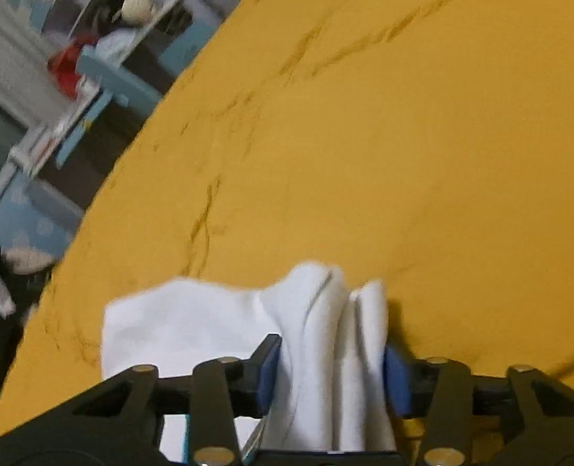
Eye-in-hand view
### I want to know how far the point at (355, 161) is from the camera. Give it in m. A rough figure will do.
0.22m.

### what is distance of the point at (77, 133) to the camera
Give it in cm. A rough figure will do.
Depth: 164cm.

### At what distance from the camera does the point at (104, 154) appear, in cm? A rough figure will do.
The depth is 216cm.

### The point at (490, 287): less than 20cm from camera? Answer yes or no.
Yes

